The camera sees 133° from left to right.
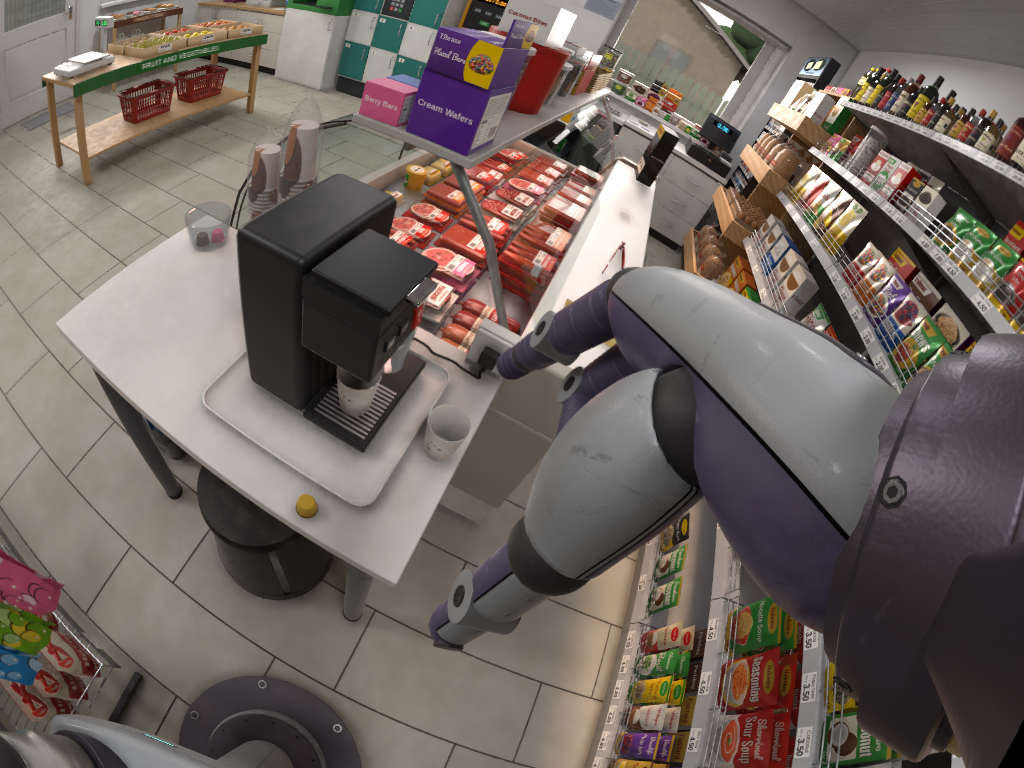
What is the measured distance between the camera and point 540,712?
1.166m

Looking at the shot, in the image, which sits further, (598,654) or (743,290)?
(743,290)

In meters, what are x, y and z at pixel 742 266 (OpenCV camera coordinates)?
(1.260, -0.643, 2.132)

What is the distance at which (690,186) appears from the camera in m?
3.324

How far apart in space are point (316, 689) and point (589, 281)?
1465 mm

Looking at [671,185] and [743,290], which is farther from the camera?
[671,185]

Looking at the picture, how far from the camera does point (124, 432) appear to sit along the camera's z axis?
3.853 feet

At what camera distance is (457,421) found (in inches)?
29.21

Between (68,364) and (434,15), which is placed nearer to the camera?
(68,364)

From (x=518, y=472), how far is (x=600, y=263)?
701 mm

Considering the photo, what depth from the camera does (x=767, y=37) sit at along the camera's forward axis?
2679 millimetres

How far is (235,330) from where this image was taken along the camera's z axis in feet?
2.439

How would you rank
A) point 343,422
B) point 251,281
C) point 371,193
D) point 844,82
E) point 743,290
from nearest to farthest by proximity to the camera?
point 251,281
point 371,193
point 343,422
point 743,290
point 844,82

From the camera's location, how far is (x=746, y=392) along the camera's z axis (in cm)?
6.3

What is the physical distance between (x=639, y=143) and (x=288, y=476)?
144.91 inches

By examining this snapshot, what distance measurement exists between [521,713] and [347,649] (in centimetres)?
58.9

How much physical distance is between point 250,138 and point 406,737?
12.406ft

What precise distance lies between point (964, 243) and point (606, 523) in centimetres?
130.8

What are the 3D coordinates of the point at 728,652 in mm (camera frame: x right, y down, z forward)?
(562, 697, 903)

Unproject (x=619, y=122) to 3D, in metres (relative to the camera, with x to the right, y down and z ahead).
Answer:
(0.897, -2.183, 3.168)

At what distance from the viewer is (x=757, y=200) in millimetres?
2666

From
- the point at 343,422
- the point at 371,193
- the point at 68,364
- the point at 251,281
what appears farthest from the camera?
the point at 68,364

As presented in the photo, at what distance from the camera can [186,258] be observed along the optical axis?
2.611 feet
